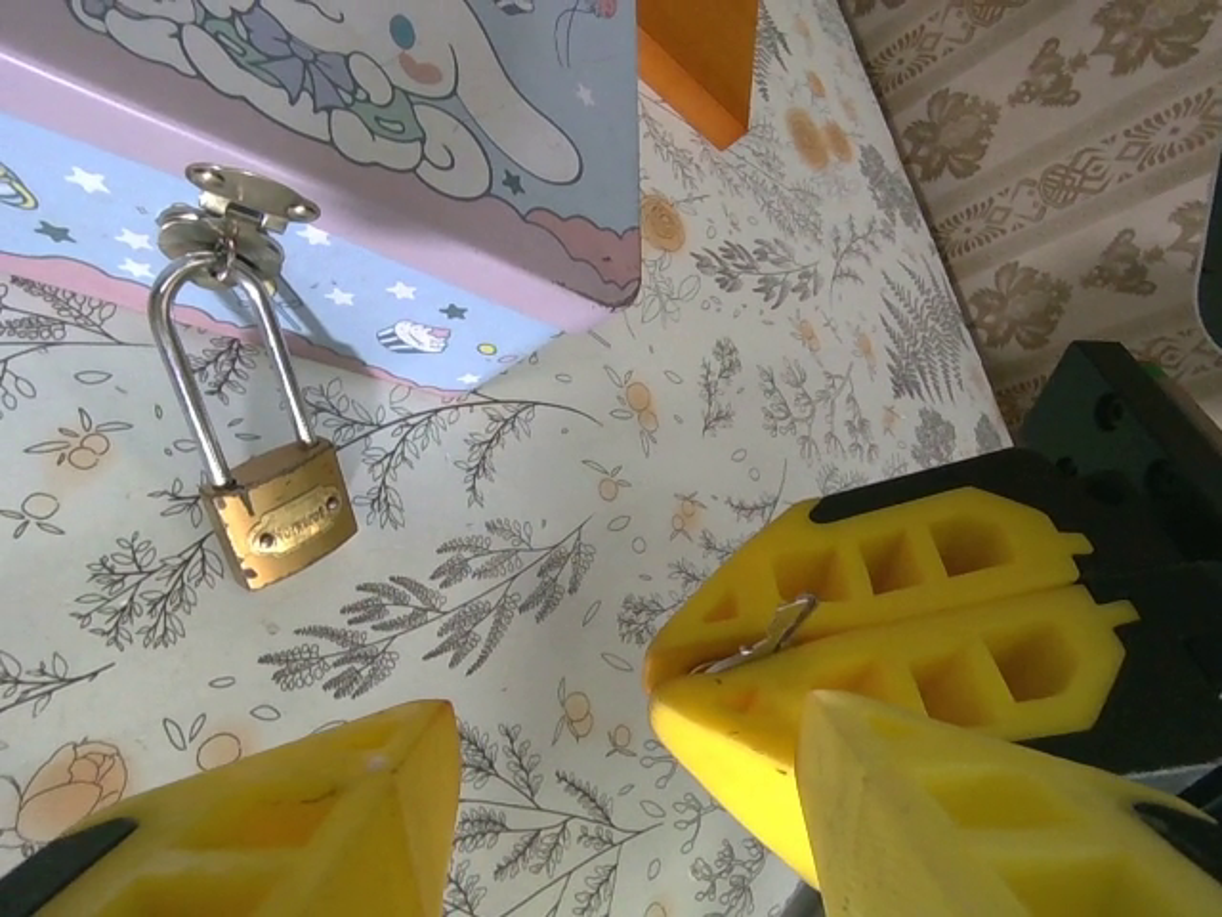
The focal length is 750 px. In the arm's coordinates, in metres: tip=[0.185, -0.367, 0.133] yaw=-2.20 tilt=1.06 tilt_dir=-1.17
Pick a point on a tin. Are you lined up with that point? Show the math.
Tin: at (96, 191)
Where the gripper would land if it went straight down: (294, 751)
Offset right in the picture: about -0.068 m
Offset up in the picture: about 0.093 m
Picture right, in the arm's axes = (cos(yaw), sin(yaw)) = (cos(-2.20), sin(-2.20)) = (-0.589, -0.808)
Picture up, in the arm's axes = (-sin(yaw), cos(yaw)) = (0.808, -0.589)
Move = offset right * picture right + offset up * picture up = -0.068 * (-0.589, -0.808) + 0.093 * (0.808, -0.589) = (0.115, 0.000) m
Target = tip + move = (0.185, -0.367) + (0.115, 0.000) = (0.300, -0.367) m
Distance to move = sqrt(0.115^2 + 0.000^2) = 0.115 m
Lined up (within 0.02 m)? 0.115 >= 0.02, so no
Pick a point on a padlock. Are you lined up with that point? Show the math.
Padlock: at (277, 522)
Where the gripper would land if it went straight down: (294, 751)
Offset right in the picture: about -0.018 m
Offset up in the picture: about 0.047 m
Picture right, in the arm's axes = (cos(yaw), sin(yaw)) = (cos(-2.20), sin(-2.20)) = (-0.589, -0.808)
Picture up, in the arm's axes = (-sin(yaw), cos(yaw)) = (0.808, -0.589)
Move = offset right * picture right + offset up * picture up = -0.018 * (-0.589, -0.808) + 0.047 * (0.808, -0.589) = (0.049, -0.013) m
Target = tip + move = (0.185, -0.367) + (0.049, -0.013) = (0.234, -0.380) m
Distance to move = sqrt(0.049^2 + (-0.013)^2) = 0.051 m
Lined up (within 0.02 m)? 0.051 >= 0.02, so no
